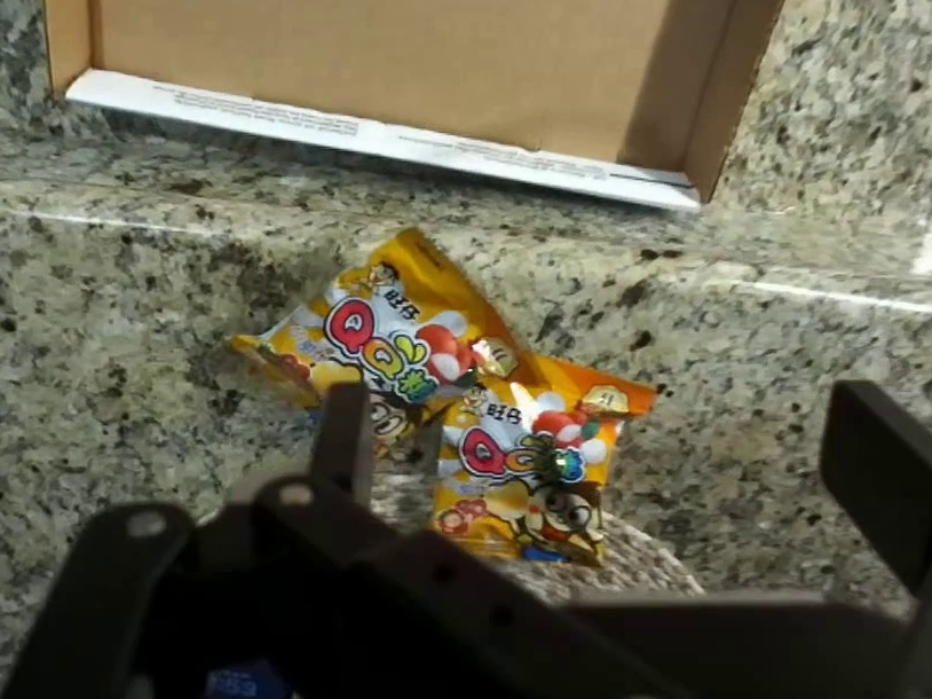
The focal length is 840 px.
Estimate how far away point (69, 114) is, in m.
0.437
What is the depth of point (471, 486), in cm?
38.7
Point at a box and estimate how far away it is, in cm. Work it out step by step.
Position in the image: (530, 50)
Endpoints: (50, 65), (756, 65)
Apparent size = 756 − 50 = 706 px
Physical size ≈ 33.1 cm
Distance = focal length × physical size ÷ apparent size = 840 × 33.1 ÷ 706 = 39.4 cm
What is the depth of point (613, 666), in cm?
7.6
